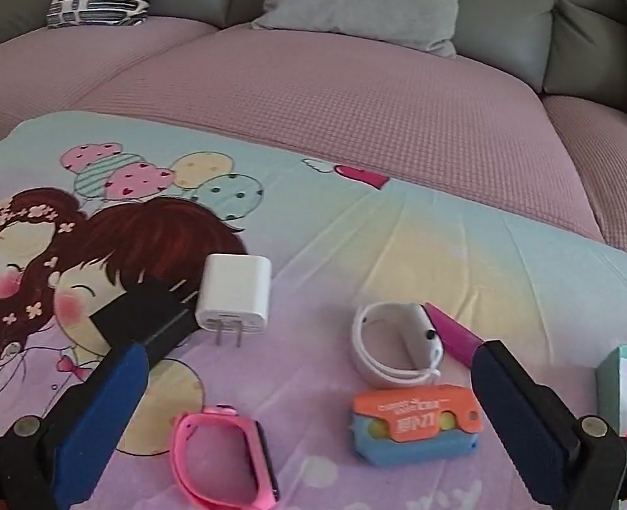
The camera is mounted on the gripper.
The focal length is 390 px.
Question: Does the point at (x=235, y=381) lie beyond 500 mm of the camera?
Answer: no

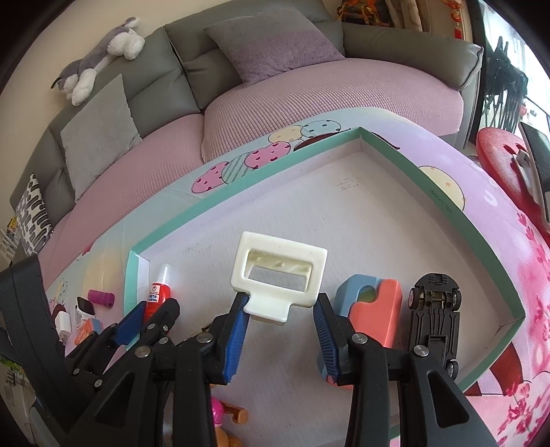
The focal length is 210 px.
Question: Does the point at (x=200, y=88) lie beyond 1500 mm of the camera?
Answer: no

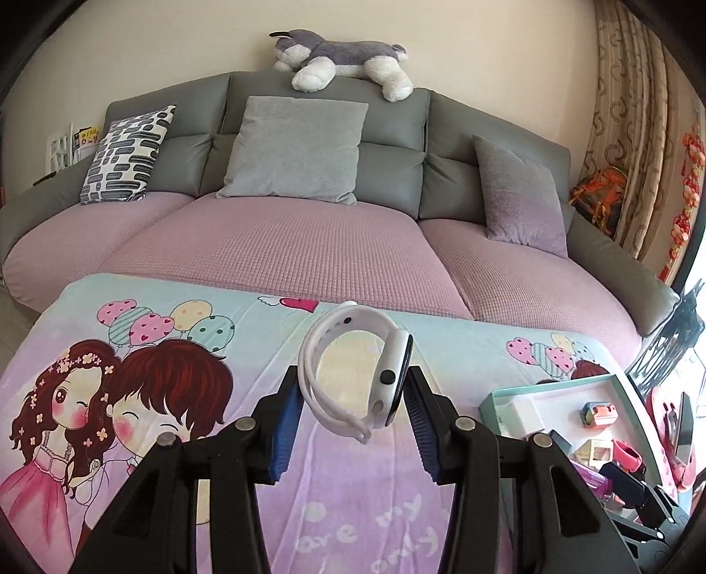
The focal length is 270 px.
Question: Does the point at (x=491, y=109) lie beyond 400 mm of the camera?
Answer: yes

